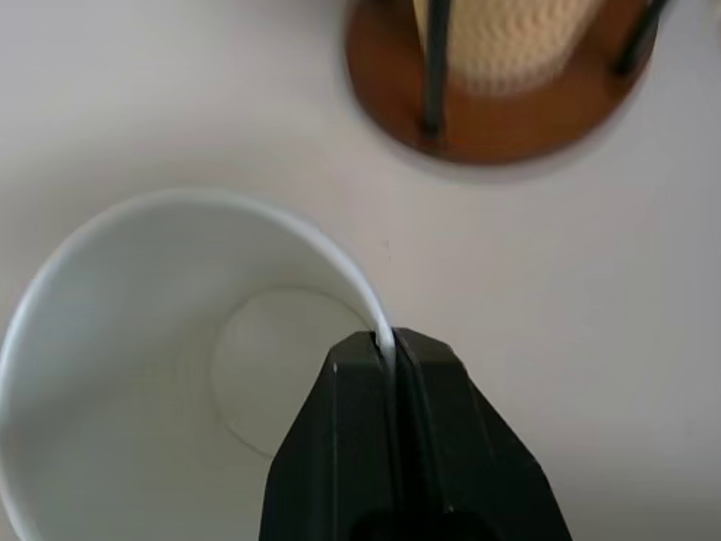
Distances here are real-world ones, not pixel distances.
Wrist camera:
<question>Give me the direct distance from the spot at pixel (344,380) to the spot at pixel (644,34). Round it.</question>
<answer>7 inches</answer>
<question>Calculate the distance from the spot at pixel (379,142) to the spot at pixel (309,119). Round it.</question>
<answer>1 inch</answer>
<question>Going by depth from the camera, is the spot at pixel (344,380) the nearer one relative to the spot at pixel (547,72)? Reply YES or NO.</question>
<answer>YES</answer>
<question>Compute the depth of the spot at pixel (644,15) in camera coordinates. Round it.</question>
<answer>7 inches</answer>
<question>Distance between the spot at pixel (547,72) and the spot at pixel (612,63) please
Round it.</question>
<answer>1 inch</answer>
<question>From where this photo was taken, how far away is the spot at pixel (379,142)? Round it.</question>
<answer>9 inches</answer>
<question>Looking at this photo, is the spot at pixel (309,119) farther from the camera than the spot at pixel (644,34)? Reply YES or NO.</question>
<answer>YES</answer>
